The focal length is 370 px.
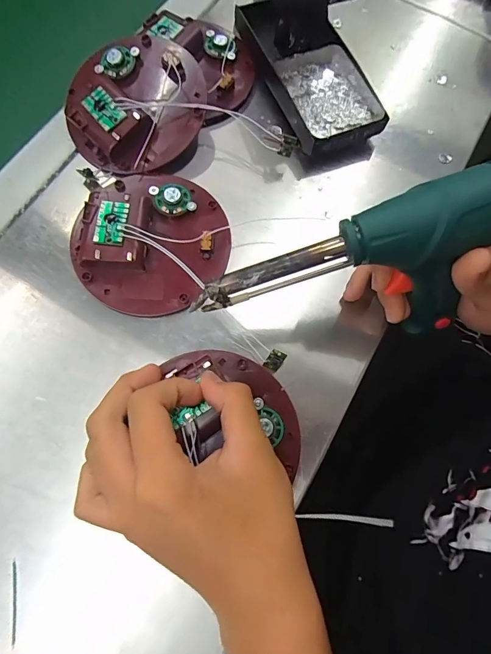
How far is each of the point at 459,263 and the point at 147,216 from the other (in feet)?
0.72

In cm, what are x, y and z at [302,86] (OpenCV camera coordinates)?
(5.2, -21.9, 33.3)

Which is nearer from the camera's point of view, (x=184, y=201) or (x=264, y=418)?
(x=264, y=418)

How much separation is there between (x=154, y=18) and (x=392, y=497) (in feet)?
1.56

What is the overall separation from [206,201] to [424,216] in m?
0.17

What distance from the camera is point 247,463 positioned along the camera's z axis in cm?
19.6

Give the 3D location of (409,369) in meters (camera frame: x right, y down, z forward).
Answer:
(0.188, 0.048, 0.418)

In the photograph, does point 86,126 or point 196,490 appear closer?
point 196,490

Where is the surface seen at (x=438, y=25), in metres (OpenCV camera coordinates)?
(0.203, -0.316, 0.384)

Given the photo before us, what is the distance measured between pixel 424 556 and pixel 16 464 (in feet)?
0.95

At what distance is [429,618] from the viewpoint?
232 mm

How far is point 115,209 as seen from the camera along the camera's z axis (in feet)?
0.90

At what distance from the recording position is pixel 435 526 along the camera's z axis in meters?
0.27

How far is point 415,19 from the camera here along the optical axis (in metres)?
0.39

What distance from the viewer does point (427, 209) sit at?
0.19 meters

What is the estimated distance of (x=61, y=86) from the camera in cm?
81.6

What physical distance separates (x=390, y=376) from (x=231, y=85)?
1.096ft

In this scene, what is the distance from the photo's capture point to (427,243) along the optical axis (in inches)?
7.43

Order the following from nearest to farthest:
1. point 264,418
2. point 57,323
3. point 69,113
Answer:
point 264,418
point 57,323
point 69,113

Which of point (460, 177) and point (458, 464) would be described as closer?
point (460, 177)

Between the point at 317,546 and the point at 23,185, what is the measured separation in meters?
0.37

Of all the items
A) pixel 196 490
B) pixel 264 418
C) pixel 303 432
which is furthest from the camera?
pixel 303 432

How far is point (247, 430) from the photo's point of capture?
0.21 meters
